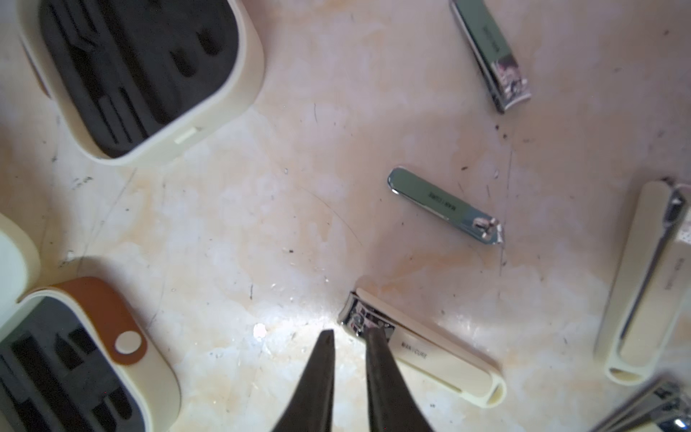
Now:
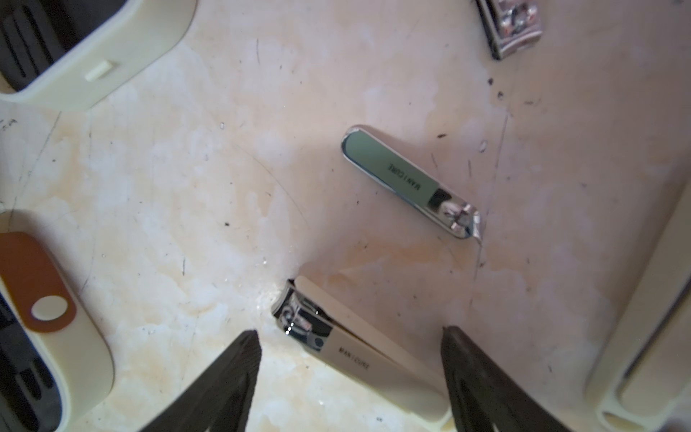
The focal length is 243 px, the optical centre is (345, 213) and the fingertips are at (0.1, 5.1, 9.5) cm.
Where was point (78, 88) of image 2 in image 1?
[167, 150]
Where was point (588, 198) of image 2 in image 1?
[576, 206]
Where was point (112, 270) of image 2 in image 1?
[181, 303]
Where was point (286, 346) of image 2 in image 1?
[347, 351]
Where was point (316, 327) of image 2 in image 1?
[379, 328]
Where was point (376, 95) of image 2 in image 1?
[412, 141]
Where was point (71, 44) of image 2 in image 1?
[159, 114]
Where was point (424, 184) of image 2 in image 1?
[458, 206]
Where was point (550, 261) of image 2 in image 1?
[555, 256]
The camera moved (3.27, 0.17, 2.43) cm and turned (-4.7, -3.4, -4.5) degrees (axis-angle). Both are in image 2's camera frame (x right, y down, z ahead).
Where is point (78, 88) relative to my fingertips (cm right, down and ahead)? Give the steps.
Same point in image 1: (167, 150)
Lens distortion: small
Without the rotation = (167, 150) rotated by (4.7, 3.4, 4.5) degrees = (190, 118)
Parallax in x = 190 - 78 = 112 px
Pixels from centre = 190 - 345 = -155 px
Depth = (focal length × move right - pixels from centre × move ahead) / parallax = (243 × 3.27 - (-155) × 2.43) / 112 = (794.61 - (-376.65)) / 112 = 1171.26 / 112 = 10.5 cm
Right of the camera ≈ -11.6 cm
Down from the camera ≈ -5.0 cm
From the fingertips = (right, down, depth) - fingertips = (-11.6, -5.0, 10.5) - (0.1, 5.1, 9.5) = (-11.7, -10.1, 1.0) cm
Between the fingers? no
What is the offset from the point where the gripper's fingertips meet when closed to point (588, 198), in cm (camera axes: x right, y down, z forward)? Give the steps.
Same point in image 1: (576, 206)
Lens distortion: small
Without the rotation = (576, 206) rotated by (4.7, 3.4, 4.5) degrees = (606, 205)
Parallax in x = 606 - 588 = 18 px
Pixels from centre = 606 - 345 = 261 px
Depth = (focal length × move right - pixels from centre × move ahead) / parallax = (243 × 3.27 - 261 × 2.43) / 18 = (794.61 - 634.23) / 18 = 160.38 / 18 = 8.9 cm
Right of the camera = (x - centre x) × depth / focal length = (588 - 345) × 8.9 / 243 = 8.9 cm
Down from the camera = (y - centre y) × depth / focal length = (198 - 213) × 8.9 / 243 = -0.5 cm
From the fingertips = (right, down, depth) - fingertips = (8.9, -0.5, 8.9) - (0.1, 5.1, 9.5) = (8.8, -5.6, -0.6) cm
Between the fingers? no
